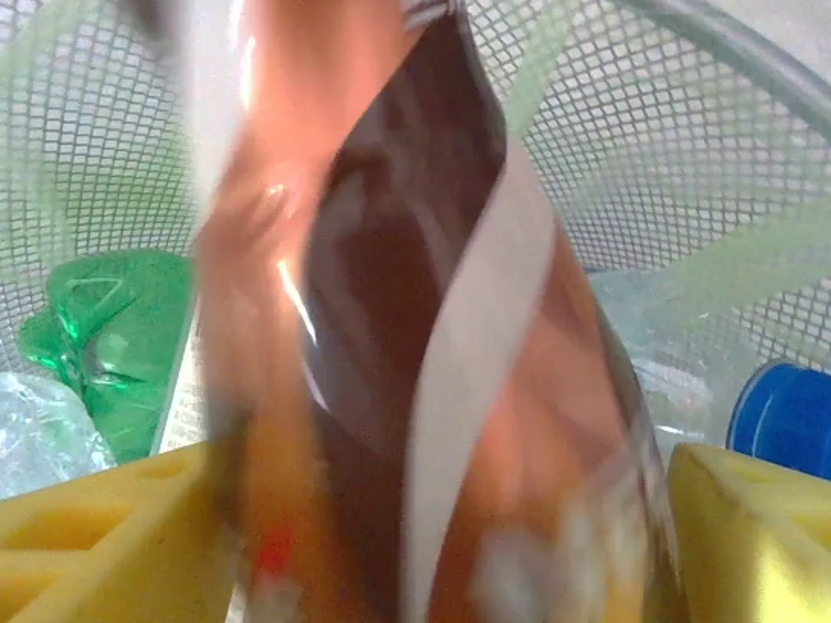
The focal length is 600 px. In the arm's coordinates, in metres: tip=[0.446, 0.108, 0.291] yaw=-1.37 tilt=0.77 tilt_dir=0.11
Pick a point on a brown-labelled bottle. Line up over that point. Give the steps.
Brown-labelled bottle: at (410, 287)
Where the gripper would land: (459, 471)
Offset right in the picture ≈ -0.009 m
Offset up in the picture ≈ 0.020 m
Picture right, in the arm's axes = (cos(yaw), sin(yaw)) = (cos(-1.37), sin(-1.37)) = (0.199, -0.980)
Picture up, in the arm's axes = (-sin(yaw), cos(yaw)) = (0.980, 0.199)
Move = offset right · picture right + offset up · picture up = -0.009 · (0.199, -0.980) + 0.020 · (0.980, 0.199) = (0.018, 0.013) m
New position = tip + move = (0.446, 0.108) + (0.018, 0.013) = (0.464, 0.121) m
Length of the move = √(0.018² + 0.013²) = 0.022 m
Lined up before moving (within 0.02 m)? 0.022 ≥ 0.02, so no
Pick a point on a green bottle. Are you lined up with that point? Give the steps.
Green bottle: at (110, 333)
Where the gripper would land: (459, 471)
Offset right in the picture ≈ -0.088 m
Offset up in the picture ≈ 0.031 m
Picture right, in the arm's axes = (cos(yaw), sin(yaw)) = (cos(-1.37), sin(-1.37)) = (0.199, -0.980)
Picture up, in the arm's axes = (-sin(yaw), cos(yaw)) = (0.980, 0.199)
Move = offset right · picture right + offset up · picture up = -0.088 · (0.199, -0.980) + 0.031 · (0.980, 0.199) = (0.013, 0.092) m
New position = tip + move = (0.446, 0.108) + (0.013, 0.092) = (0.459, 0.200) m
Length of the move = √(0.013² + 0.092²) = 0.093 m
Lined up (within 0.02 m)? 0.093 ≥ 0.02, so no
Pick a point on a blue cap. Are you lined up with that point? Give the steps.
Blue cap: at (808, 425)
Where the gripper would land: (459, 471)
Offset right in the picture ≈ 0.071 m
Offset up in the picture ≈ 0.008 m
Picture right, in the arm's axes = (cos(yaw), sin(yaw)) = (cos(-1.37), sin(-1.37)) = (0.199, -0.980)
Picture up, in the arm's axes = (-sin(yaw), cos(yaw)) = (0.980, 0.199)
Move = offset right · picture right + offset up · picture up = 0.071 · (0.199, -0.980) + 0.008 · (0.980, 0.199) = (0.022, -0.068) m
New position = tip + move = (0.446, 0.108) + (0.022, -0.068) = (0.468, 0.040) m
Length of the move = √(0.022² + (-0.068)²) = 0.071 m
Lined up (within 0.02 m)? 0.071 ≥ 0.02, so no
